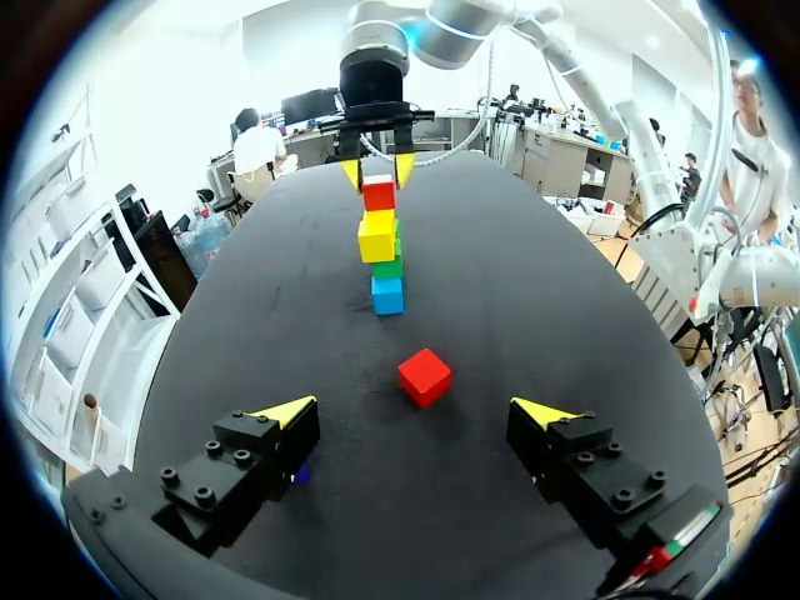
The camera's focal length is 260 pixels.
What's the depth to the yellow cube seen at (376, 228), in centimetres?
Depth: 23.1 cm.
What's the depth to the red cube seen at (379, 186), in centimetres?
Depth: 24.1 cm.
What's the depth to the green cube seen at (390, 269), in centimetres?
Depth: 26.4 cm.
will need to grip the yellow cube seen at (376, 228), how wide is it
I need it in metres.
0.032 m or so.
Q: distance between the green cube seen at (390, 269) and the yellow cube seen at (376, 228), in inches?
About 1.9 in.
